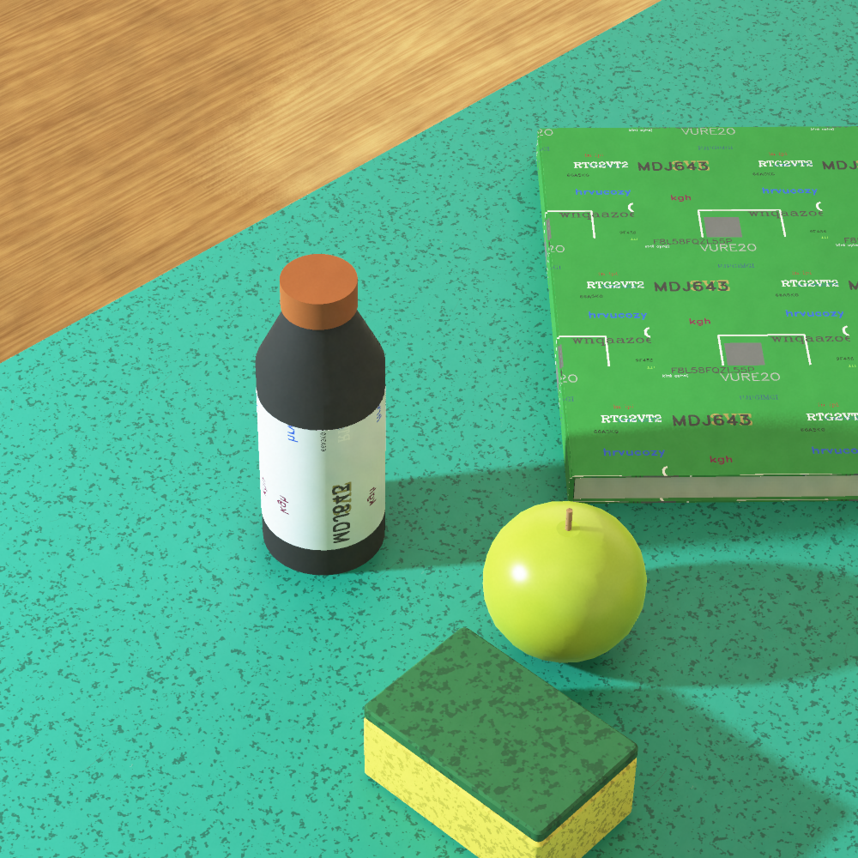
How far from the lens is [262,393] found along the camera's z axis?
1.032 meters

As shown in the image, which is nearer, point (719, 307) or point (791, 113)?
point (719, 307)

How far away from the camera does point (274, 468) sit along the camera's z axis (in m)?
1.053

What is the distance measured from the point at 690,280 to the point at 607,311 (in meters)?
0.045

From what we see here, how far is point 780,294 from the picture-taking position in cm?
119.3

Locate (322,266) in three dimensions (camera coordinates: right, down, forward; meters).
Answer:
(-0.041, -0.063, 1.013)

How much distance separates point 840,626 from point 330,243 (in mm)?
323

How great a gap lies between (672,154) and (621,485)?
22.3 centimetres

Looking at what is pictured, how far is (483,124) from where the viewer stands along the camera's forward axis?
1.310m

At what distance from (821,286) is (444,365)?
177 mm

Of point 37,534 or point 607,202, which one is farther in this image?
point 607,202

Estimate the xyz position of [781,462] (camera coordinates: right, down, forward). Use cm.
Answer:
(14.9, 1.4, 111.3)

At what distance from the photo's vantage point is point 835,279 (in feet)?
3.941

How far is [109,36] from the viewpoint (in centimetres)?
256.2

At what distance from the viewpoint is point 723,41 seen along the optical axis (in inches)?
53.73

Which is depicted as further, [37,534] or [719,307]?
[719,307]

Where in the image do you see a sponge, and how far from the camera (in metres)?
(498,754), 0.966 metres

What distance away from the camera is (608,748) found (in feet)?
3.177
